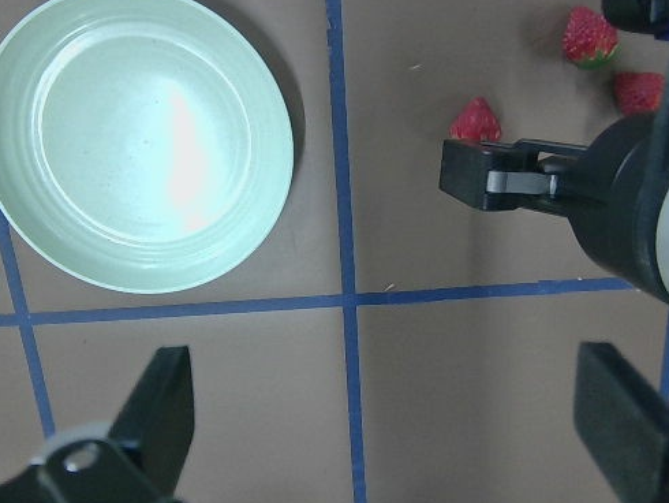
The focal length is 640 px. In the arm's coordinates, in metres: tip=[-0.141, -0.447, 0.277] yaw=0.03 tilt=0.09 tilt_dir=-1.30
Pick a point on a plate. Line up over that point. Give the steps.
Plate: at (135, 137)
Spot straight below the gripper: (353, 136)
Gap right in the image: about -0.144 m
Gap up in the image: about 0.003 m
Image right, in the arm's axes = (cos(yaw), sin(yaw)) = (cos(0.03), sin(0.03)) = (1.000, 0.030)
Image up, in the arm's axes = (-sin(yaw), cos(yaw)) = (-0.030, 1.000)
Move = gap right * image right + gap up * image up = -0.144 * (1.000, 0.030) + 0.003 * (-0.030, 1.000) = (-0.144, -0.001) m
Goal = tip + move = (-0.141, -0.447) + (-0.144, -0.001) = (-0.285, -0.448) m
Distance to move = sqrt((-0.144)^2 + (-0.001)^2) = 0.144 m
Lined up to begin with (within 0.02 m)? 0.144 >= 0.02, so no
